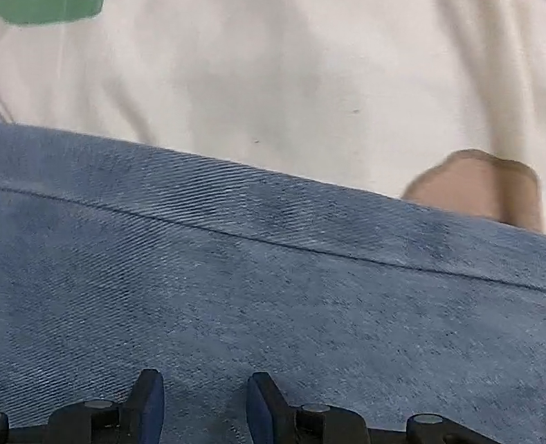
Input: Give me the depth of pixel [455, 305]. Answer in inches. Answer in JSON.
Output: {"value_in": 5.7}
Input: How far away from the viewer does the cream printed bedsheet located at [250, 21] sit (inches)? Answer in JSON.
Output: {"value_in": 7.0}
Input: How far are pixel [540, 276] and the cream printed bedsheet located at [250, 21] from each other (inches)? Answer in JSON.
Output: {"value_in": 5.2}
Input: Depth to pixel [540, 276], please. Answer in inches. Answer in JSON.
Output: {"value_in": 5.6}
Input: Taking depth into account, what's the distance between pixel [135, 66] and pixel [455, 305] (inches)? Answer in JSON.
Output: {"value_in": 5.4}
